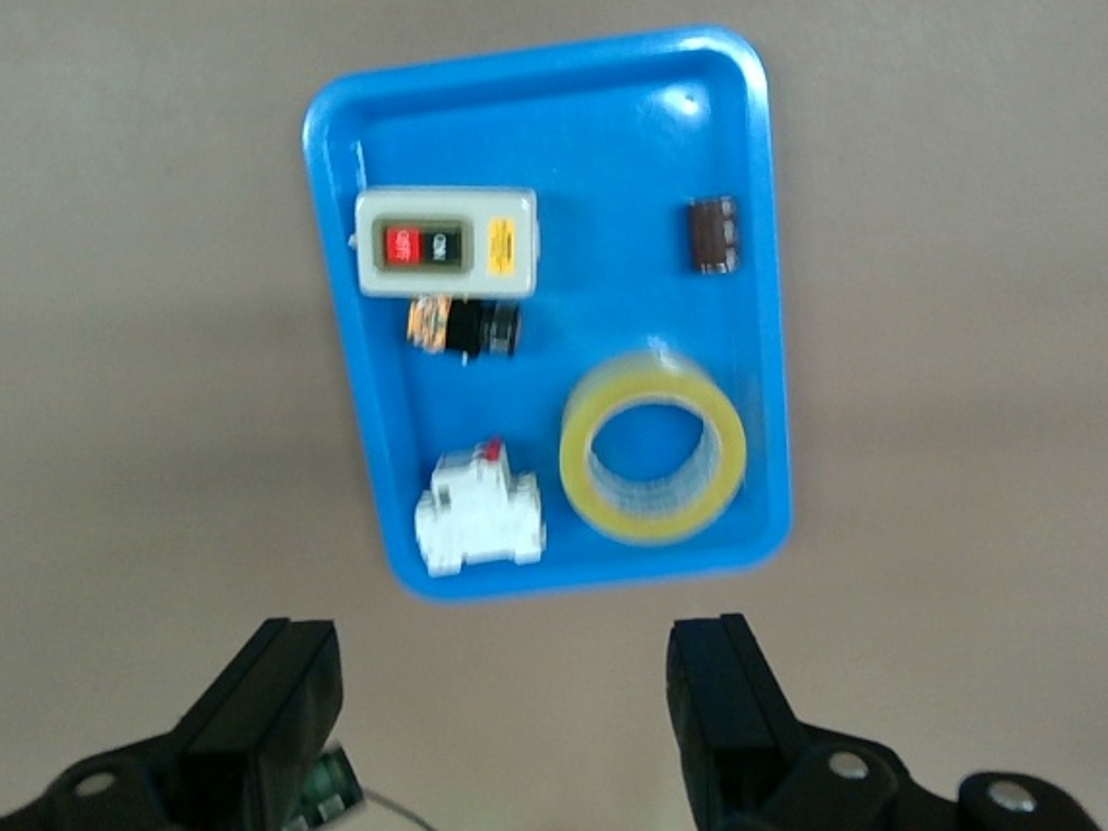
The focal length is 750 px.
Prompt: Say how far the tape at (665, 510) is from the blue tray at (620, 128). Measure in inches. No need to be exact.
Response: Just about 9 in.

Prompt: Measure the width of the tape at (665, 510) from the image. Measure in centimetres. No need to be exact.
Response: 11 cm wide.

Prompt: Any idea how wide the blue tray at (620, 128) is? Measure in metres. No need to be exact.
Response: Just about 0.26 m.

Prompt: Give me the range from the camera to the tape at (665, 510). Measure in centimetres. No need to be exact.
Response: It's about 47 cm away.

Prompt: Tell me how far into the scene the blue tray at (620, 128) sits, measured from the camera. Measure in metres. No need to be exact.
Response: It's about 0.45 m away.

